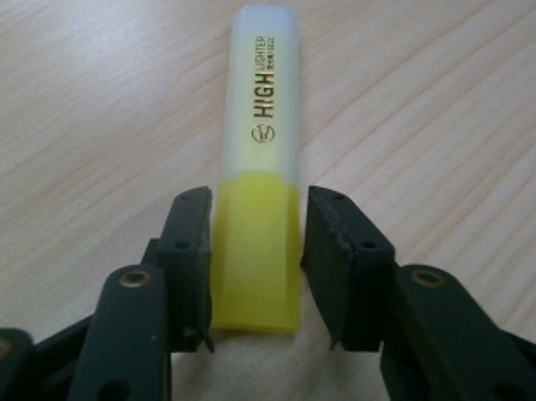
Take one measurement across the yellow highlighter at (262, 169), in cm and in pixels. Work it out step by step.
True size ≈ 2.3 cm
Edges: (222, 168), (299, 170)
Size in pixels = √((299 − 222)² + (170 − 168)²) = 77 px
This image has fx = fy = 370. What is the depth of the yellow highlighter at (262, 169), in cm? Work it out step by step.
Distance from the camera = focal length × true size / size in pixels = 370 × 2.3 / 77 = 11.1 cm
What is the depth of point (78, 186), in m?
0.12
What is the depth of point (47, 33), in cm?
15.6
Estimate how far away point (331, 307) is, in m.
0.08
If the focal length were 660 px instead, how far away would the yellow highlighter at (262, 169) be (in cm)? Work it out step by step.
Distance from the camera = focal length × true size / size in pixels = 660 × 2.3 / 77 = 19.7 cm
